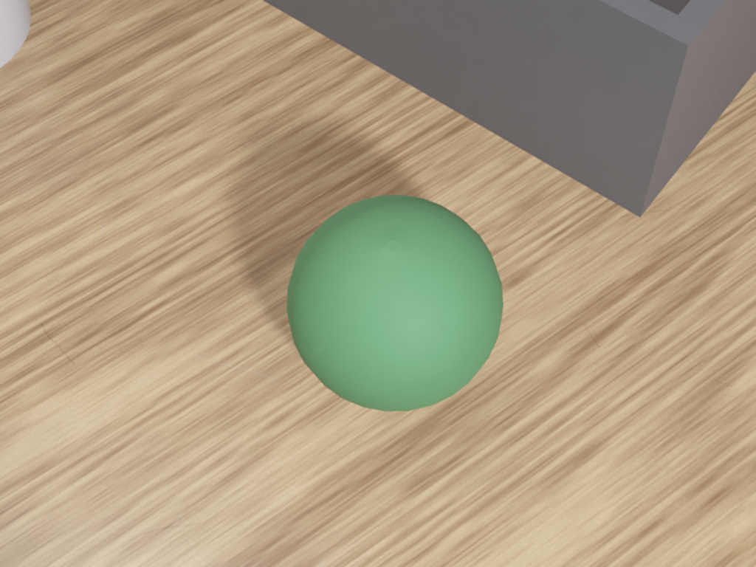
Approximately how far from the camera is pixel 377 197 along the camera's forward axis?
1.016 ft

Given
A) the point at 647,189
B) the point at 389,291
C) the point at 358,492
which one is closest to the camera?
the point at 389,291

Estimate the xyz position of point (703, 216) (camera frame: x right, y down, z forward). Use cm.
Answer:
(9.8, -2.0, 35.9)

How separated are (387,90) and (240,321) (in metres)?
0.095

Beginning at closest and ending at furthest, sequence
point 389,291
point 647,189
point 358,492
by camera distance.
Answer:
point 389,291 → point 358,492 → point 647,189

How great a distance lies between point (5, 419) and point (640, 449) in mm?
175

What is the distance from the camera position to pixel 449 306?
0.289 meters

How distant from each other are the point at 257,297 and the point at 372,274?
0.233 ft

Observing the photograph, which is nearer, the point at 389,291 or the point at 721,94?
the point at 389,291

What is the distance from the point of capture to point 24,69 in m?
0.397

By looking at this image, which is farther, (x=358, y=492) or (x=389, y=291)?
(x=358, y=492)

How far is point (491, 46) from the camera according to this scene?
345mm

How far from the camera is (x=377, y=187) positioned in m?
0.368

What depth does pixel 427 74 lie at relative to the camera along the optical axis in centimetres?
37.8

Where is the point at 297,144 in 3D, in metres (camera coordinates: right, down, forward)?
(-0.026, -0.044, 0.378)

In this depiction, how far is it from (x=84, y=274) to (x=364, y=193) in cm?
8.7

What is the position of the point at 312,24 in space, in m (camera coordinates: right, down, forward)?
(-0.022, -0.087, 0.400)

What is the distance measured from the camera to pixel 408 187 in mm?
368

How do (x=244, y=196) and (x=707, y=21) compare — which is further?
(x=244, y=196)

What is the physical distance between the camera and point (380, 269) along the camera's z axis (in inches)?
11.32

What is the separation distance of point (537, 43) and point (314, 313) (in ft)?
0.334

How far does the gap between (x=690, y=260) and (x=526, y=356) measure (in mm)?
59

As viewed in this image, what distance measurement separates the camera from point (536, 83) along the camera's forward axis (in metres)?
0.344
